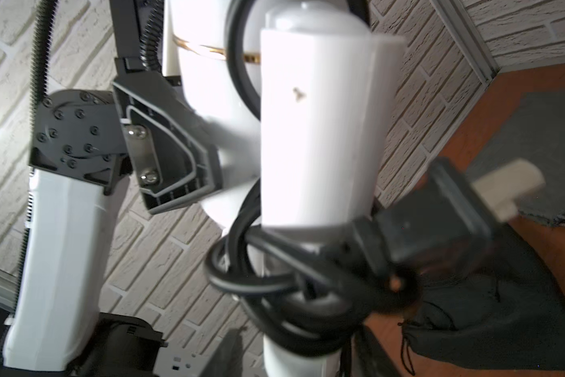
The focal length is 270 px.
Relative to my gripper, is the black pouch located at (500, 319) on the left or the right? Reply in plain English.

Relative to my fingers, the black pouch located at (500, 319) is on my right.

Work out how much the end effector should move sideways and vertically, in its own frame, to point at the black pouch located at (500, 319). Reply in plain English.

To center the black pouch located at (500, 319) on the tool axis, the gripper moves 232 mm to the right and 181 mm down.

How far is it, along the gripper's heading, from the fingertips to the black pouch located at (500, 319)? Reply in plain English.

The along-axis distance from the fingertips to the black pouch located at (500, 319) works out to 159 mm.

